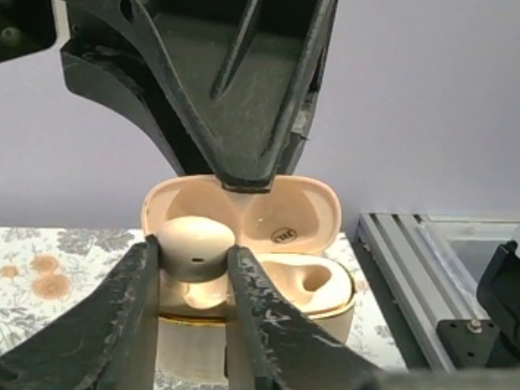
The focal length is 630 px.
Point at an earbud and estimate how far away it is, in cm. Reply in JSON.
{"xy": [194, 239], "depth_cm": 13.7}
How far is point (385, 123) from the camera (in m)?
0.772
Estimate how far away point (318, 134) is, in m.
0.773
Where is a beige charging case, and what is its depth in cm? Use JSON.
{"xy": [284, 222], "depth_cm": 16.7}
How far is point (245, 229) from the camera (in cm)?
16.6
